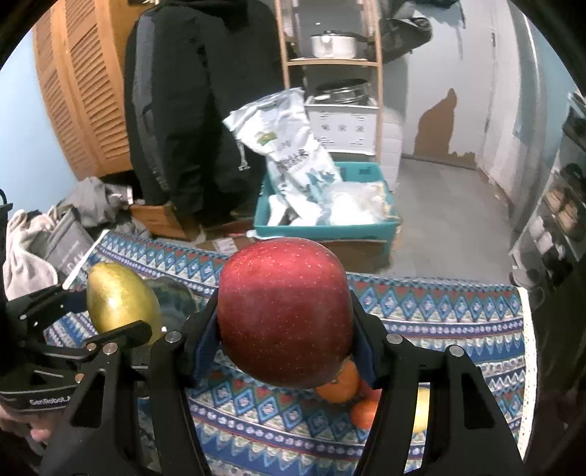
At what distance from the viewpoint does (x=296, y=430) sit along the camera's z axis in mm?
226

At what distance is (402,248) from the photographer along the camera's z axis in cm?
86.2

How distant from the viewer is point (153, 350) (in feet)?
0.217

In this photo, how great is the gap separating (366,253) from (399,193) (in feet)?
2.438

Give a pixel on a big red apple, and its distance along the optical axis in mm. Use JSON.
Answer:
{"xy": [284, 314], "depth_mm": 80}

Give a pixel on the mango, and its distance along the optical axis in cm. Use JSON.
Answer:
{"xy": [122, 300], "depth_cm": 12.3}

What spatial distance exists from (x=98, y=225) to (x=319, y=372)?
1096mm

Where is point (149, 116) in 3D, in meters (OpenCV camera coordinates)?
(-0.375, -0.336, 0.487)

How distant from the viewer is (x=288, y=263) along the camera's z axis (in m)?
0.087

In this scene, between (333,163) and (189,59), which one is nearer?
(189,59)

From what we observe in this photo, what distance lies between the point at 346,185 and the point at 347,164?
0.648ft

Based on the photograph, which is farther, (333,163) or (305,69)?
(305,69)

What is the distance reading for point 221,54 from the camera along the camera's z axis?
437mm

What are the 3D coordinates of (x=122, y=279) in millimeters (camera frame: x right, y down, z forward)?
(-117, 31, 132)

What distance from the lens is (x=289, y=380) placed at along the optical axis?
83 mm

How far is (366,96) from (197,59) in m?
0.552

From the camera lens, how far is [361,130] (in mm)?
610

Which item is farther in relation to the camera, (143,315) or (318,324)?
(143,315)

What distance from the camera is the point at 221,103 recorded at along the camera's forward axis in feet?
1.650
